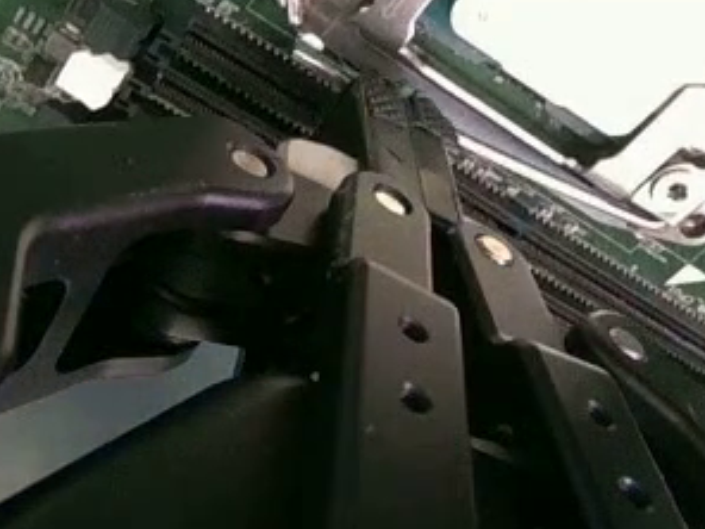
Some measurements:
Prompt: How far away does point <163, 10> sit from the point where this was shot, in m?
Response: Approximately 0.151 meters.

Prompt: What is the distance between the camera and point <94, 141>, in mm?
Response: Approximately 97 millimeters.

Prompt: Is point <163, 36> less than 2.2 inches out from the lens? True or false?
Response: False.

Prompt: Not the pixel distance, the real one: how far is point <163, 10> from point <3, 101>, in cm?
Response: Approximately 3.6 centimeters.

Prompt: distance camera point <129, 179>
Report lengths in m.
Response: Approximately 0.096 meters.

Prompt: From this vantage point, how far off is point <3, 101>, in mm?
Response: Approximately 164 millimeters.

